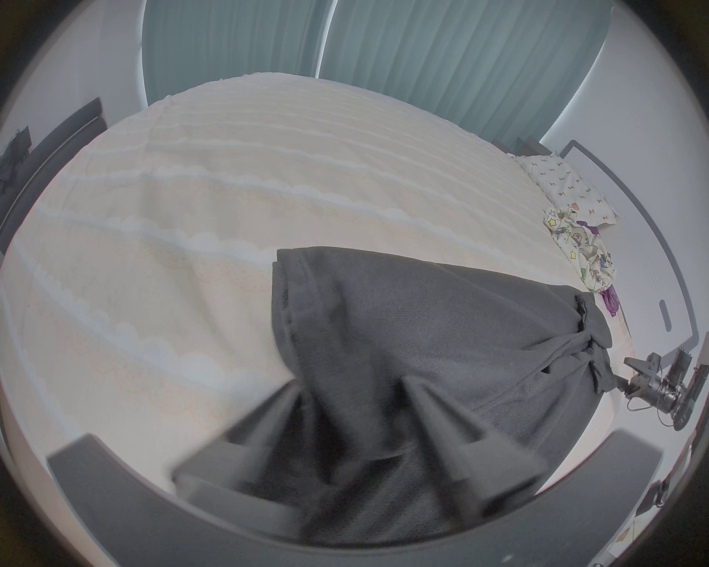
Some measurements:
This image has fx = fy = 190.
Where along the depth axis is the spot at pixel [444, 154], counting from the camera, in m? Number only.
0.344
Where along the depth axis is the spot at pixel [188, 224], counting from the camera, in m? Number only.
0.112
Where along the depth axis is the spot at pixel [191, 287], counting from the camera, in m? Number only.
0.092
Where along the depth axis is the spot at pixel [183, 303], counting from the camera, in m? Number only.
0.087
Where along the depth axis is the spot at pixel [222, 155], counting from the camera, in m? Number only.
0.160
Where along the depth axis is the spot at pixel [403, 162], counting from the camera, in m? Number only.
0.247
